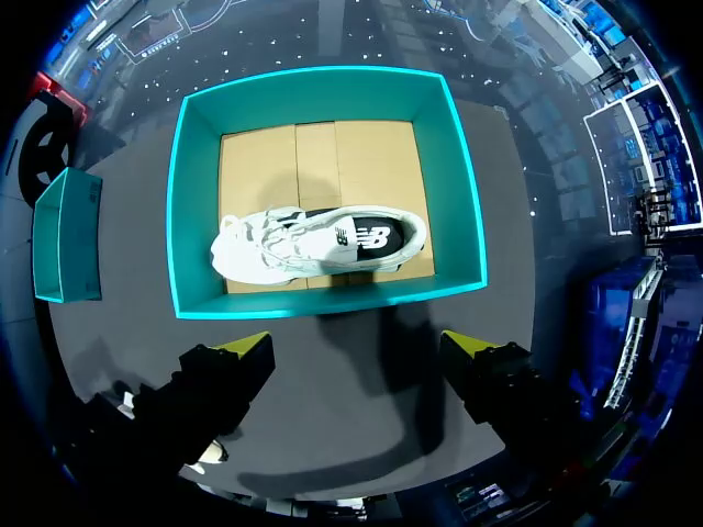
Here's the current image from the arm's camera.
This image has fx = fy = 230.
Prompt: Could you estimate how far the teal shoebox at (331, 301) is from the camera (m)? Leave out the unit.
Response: 0.247

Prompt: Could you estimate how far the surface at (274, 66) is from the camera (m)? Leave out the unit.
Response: 0.353

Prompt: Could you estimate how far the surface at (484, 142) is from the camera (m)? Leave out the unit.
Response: 0.406

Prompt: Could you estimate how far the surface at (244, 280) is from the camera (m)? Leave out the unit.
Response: 0.286

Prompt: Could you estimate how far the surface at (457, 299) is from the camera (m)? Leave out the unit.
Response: 0.389

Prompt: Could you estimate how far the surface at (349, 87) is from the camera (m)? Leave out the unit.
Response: 0.270

